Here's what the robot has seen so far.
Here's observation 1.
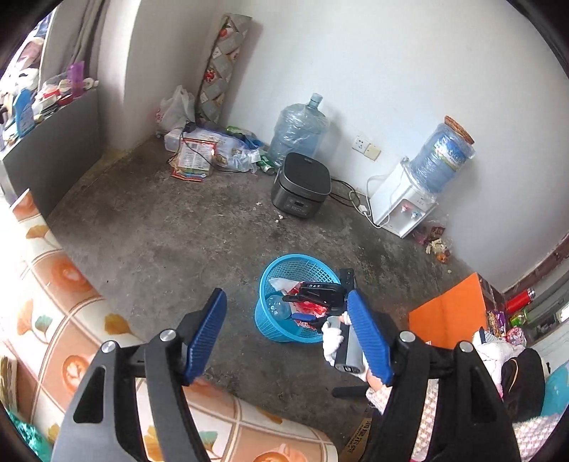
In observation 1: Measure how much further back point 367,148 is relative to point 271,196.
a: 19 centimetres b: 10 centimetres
a: 19 centimetres

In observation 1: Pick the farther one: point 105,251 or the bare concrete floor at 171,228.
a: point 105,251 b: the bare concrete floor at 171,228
b: the bare concrete floor at 171,228

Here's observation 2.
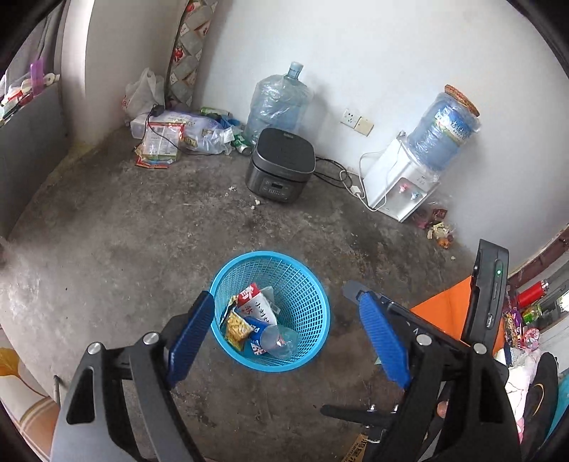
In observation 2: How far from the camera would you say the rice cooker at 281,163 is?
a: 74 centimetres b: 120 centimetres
a: 74 centimetres

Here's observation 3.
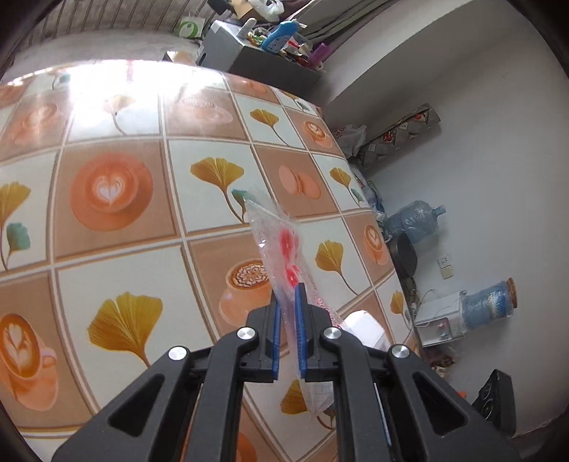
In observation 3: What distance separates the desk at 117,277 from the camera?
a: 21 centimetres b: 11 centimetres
b: 11 centimetres

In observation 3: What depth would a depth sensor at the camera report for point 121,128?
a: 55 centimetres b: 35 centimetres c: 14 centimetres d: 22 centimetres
c: 14 centimetres

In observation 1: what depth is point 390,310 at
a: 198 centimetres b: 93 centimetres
b: 93 centimetres

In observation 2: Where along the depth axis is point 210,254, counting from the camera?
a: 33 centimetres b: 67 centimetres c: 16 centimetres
b: 67 centimetres

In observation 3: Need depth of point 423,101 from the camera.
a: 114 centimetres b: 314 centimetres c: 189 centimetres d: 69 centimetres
a: 114 centimetres

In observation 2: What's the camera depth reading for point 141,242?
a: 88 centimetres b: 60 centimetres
b: 60 centimetres

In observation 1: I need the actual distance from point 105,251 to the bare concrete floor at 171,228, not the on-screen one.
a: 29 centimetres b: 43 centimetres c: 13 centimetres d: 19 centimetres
a: 29 centimetres

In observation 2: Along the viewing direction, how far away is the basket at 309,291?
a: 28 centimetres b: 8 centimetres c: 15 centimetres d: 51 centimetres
d: 51 centimetres

